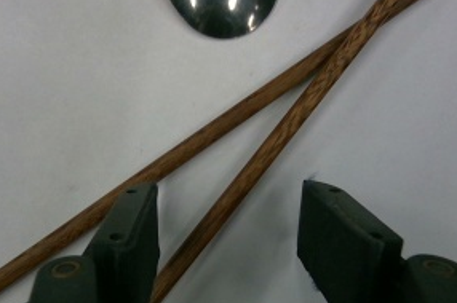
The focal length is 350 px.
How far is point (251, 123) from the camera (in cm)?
11.3
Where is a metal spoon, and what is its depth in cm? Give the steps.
Pixel: (226, 15)
Endpoints: (181, 15), (267, 15)
Size in pixels = 267 - 181 = 86 px
Physical size ~ 2.8 cm
Distance from the camera = focal length * physical size / size in pixels = 350 * 2.8 / 86 = 11.4 cm
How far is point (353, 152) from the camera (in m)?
0.112
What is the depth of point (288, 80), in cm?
11.0
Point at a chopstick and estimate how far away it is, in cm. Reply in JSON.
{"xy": [376, 18], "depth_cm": 10.5}
